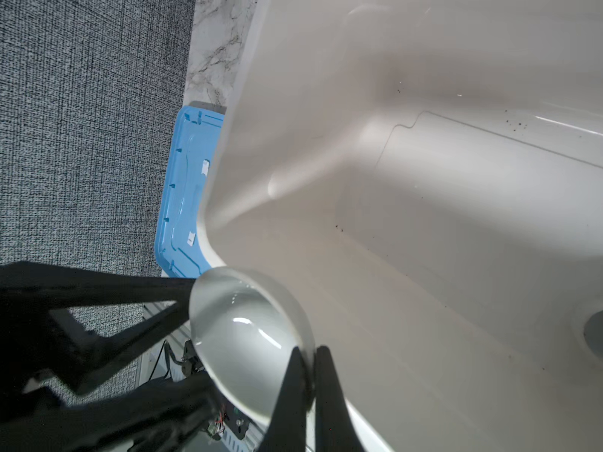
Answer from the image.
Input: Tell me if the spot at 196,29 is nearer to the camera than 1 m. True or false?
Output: True.
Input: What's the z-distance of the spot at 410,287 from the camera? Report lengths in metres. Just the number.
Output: 0.277
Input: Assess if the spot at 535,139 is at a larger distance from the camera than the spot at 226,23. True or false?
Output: False.
